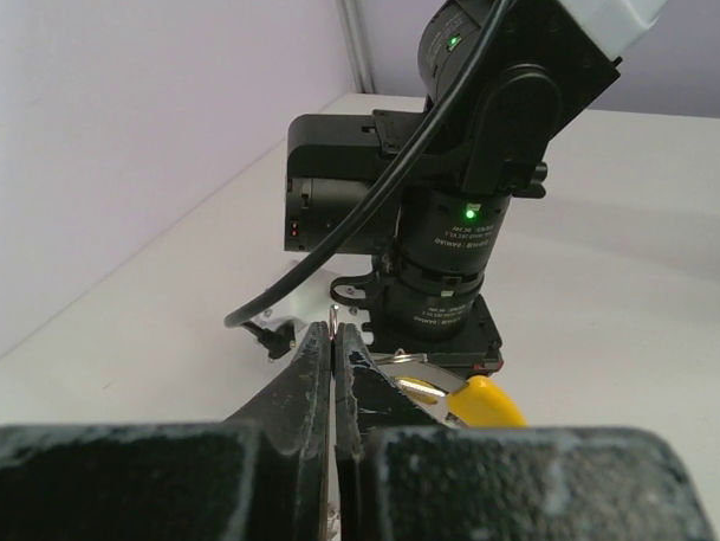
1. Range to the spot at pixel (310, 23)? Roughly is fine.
The spot at pixel (310, 23) sits about 84 centimeters away.
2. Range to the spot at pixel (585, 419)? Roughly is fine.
The spot at pixel (585, 419) sits about 38 centimeters away.
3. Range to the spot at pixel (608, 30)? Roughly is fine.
The spot at pixel (608, 30) sits about 20 centimeters away.
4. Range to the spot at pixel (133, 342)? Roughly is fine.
The spot at pixel (133, 342) sits about 56 centimeters away.
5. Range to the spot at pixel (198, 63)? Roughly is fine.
The spot at pixel (198, 63) sits about 70 centimeters away.
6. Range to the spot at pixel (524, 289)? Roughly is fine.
The spot at pixel (524, 289) sits about 49 centimeters away.
